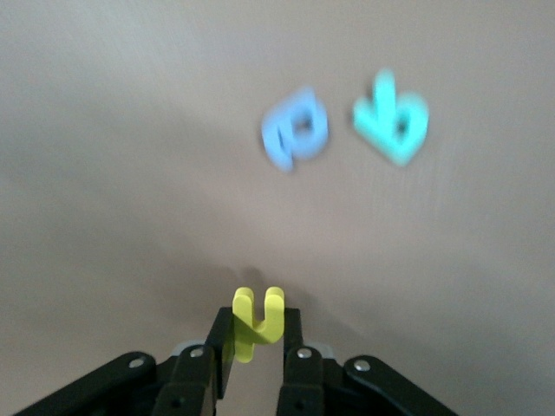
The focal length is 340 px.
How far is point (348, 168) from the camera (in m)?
0.175
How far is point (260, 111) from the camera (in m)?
0.171
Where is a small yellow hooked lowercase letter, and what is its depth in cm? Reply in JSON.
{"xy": [257, 323], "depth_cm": 15.6}
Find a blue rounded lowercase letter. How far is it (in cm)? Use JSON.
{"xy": [296, 139], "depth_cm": 16.8}
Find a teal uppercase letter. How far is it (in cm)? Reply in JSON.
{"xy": [392, 124], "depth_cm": 16.5}
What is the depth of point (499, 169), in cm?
17.5
